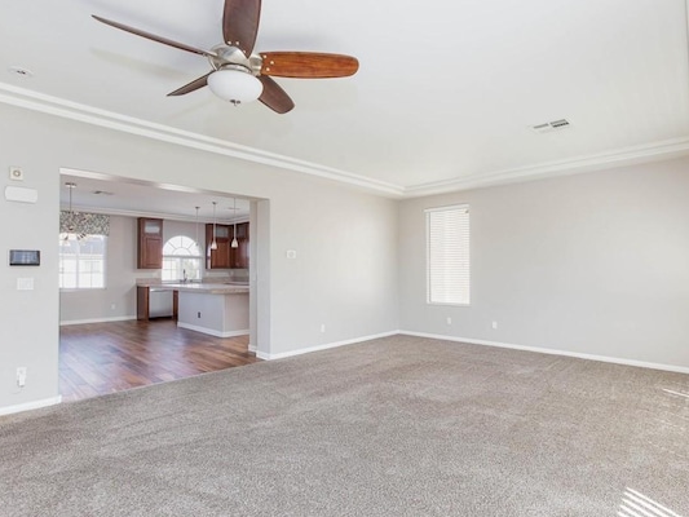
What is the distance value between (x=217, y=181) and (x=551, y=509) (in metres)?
4.42

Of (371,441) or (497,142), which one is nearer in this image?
(371,441)

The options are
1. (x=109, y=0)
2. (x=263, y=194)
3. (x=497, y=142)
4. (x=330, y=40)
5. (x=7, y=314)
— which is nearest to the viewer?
(x=109, y=0)

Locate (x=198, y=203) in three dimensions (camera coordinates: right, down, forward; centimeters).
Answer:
(-308, -115, 815)

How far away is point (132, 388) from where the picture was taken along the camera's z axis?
4037 millimetres

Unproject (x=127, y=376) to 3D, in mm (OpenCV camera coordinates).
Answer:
(-2546, 1388, 4481)

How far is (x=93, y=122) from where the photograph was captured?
3494mm

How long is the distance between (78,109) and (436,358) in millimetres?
4887

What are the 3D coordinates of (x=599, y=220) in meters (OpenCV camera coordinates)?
(3.38, -0.50, 5.23)

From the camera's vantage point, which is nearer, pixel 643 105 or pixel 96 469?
pixel 96 469

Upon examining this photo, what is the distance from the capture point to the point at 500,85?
307 cm

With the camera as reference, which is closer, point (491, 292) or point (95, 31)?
point (95, 31)

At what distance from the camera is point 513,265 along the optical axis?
5.99 m

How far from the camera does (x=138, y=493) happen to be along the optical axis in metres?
2.13

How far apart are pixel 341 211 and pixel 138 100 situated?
3575mm

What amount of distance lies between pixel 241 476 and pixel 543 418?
247 cm

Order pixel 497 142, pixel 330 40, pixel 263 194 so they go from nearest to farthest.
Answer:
pixel 330 40, pixel 497 142, pixel 263 194

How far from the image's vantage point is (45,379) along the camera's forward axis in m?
3.52

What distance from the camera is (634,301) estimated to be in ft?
16.4

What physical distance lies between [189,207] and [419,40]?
738 centimetres

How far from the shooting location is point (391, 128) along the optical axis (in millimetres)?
3954

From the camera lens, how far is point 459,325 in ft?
21.6

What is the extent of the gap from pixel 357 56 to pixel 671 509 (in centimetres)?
318
